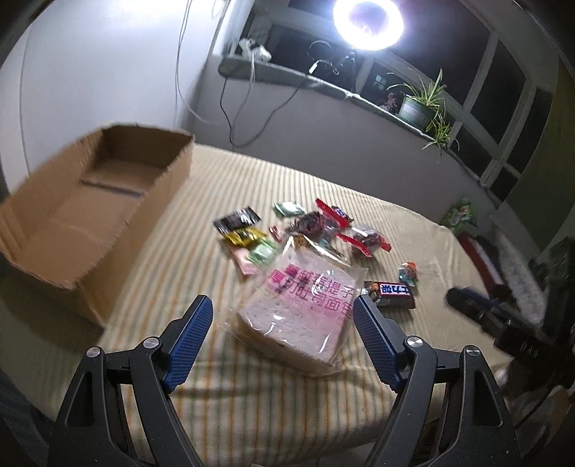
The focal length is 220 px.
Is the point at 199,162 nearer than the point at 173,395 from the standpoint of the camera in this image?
No

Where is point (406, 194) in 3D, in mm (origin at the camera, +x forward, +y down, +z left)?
(819, -187, -523)

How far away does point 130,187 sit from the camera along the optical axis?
23.6cm

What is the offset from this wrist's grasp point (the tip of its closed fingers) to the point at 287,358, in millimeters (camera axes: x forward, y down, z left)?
(16, 53, -4)

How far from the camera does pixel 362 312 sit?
10.0 cm

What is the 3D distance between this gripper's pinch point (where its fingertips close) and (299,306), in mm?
44

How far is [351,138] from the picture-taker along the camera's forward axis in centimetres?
68.2

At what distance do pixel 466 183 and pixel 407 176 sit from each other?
14.27 inches

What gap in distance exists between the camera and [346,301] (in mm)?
183

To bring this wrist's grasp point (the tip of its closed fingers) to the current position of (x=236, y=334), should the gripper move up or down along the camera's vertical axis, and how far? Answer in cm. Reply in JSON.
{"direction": "down", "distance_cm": 3.9}

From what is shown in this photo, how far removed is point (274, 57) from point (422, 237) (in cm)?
139.3

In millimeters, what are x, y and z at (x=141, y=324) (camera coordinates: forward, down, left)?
(139, 68, 112)

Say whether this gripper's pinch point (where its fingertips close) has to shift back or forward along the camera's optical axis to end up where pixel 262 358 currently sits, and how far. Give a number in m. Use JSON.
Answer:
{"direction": "forward", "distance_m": 0.024}

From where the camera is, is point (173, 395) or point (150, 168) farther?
point (150, 168)

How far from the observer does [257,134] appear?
2.232ft

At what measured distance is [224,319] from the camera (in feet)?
0.557

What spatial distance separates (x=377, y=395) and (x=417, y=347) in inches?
5.48

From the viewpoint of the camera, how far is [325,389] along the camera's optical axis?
14.8cm

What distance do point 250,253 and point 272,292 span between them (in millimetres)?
69

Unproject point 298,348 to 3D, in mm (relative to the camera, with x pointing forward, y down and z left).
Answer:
(142, 77, -11)

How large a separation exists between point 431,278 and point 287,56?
1.486m

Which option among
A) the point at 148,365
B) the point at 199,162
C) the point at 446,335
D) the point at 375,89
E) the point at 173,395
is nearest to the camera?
the point at 148,365

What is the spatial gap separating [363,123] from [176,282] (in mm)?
732

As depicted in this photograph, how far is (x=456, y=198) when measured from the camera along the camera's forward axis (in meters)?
0.811

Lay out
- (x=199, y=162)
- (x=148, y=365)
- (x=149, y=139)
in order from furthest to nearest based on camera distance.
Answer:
1. (x=199, y=162)
2. (x=149, y=139)
3. (x=148, y=365)

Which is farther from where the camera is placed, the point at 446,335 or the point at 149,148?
the point at 149,148

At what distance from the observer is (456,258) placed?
1.315 ft
